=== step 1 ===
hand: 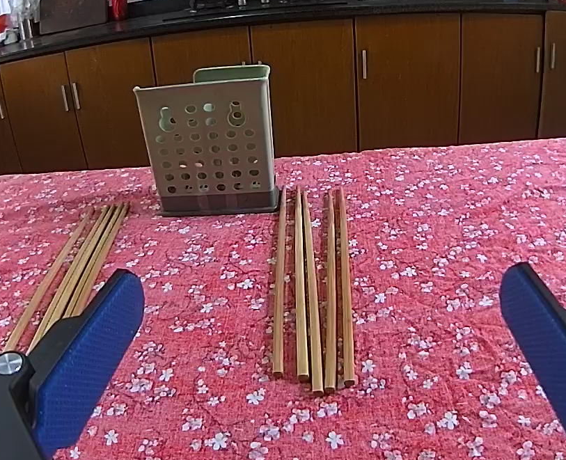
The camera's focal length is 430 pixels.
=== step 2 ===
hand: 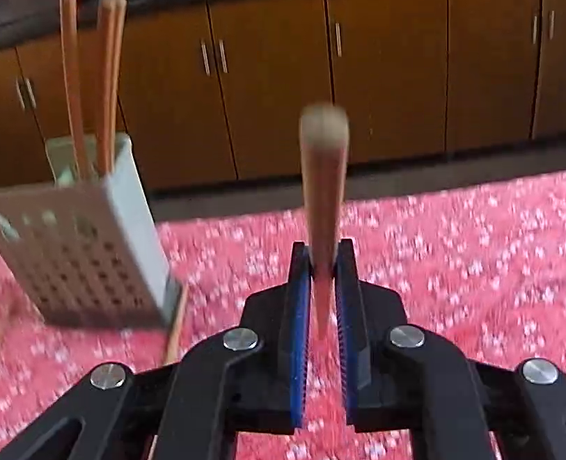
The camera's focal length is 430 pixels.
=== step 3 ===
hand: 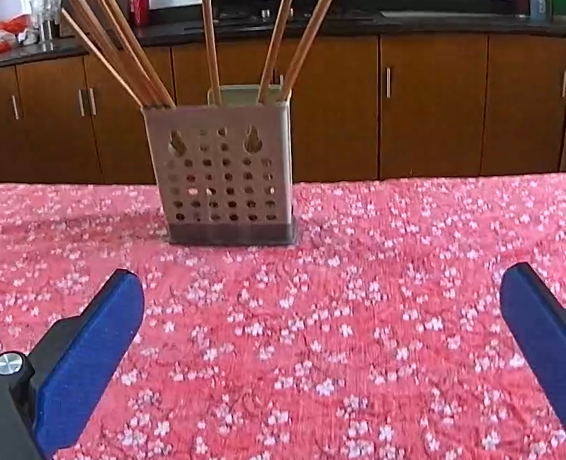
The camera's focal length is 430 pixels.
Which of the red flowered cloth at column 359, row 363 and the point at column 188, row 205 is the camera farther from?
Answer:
point at column 188, row 205
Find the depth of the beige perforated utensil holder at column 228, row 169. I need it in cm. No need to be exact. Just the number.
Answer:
39
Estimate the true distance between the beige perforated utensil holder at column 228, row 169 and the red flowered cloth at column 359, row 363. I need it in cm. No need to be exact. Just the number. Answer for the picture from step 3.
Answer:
21
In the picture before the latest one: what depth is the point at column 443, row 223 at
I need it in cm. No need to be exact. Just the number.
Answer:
40
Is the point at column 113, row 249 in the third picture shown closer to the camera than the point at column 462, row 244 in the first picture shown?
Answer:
no
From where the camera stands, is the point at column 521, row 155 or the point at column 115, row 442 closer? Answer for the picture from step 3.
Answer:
point at column 115, row 442
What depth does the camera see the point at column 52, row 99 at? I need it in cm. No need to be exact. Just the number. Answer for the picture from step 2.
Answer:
141
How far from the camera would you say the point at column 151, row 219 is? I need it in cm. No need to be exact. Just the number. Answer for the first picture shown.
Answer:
47
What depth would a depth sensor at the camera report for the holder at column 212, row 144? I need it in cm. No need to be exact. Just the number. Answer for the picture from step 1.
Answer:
42
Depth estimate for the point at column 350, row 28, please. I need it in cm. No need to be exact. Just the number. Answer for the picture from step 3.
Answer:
138
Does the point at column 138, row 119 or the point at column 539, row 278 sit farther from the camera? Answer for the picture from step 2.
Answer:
point at column 138, row 119
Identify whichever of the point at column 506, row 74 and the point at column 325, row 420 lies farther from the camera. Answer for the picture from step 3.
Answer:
point at column 506, row 74
